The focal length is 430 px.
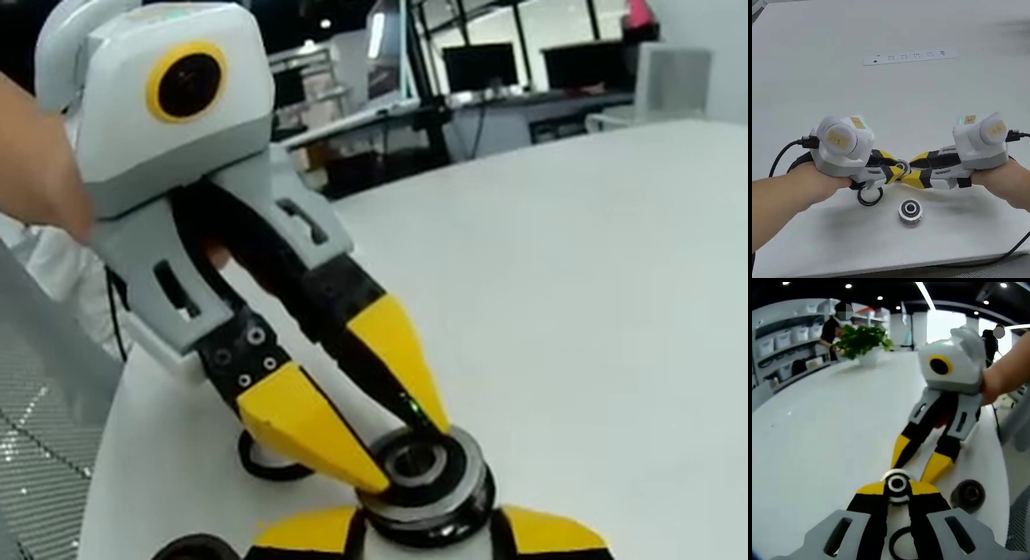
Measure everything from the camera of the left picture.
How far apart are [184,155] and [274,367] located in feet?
0.252

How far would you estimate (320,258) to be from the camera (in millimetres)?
147

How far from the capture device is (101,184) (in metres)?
0.112

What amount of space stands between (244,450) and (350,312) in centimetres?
8.8

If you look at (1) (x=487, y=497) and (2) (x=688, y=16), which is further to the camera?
(2) (x=688, y=16)

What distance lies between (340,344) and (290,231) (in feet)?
0.144

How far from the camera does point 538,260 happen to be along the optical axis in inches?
10.91

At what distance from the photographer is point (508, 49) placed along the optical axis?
2323 millimetres

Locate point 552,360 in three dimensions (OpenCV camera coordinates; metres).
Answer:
(0.080, 0.036, 0.178)

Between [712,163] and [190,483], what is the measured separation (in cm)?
63.9

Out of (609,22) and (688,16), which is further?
(609,22)

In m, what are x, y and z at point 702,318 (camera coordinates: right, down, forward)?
(0.166, 0.018, 0.168)

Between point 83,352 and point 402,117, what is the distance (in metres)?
0.595

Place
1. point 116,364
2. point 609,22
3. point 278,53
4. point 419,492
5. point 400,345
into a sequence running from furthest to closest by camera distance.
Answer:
1. point 278,53
2. point 609,22
3. point 116,364
4. point 400,345
5. point 419,492

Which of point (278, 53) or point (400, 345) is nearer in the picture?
point (400, 345)

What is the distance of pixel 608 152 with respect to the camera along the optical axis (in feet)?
1.780

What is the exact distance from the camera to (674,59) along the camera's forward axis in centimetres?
110.1

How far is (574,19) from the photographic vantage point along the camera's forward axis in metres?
2.739

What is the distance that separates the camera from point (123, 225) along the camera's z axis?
0.131 m

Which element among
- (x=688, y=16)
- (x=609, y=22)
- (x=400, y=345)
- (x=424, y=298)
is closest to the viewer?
(x=400, y=345)

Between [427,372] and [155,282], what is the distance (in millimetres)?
94

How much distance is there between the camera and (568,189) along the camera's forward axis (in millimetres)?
415

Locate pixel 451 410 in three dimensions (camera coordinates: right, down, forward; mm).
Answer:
(31, 54, 167)
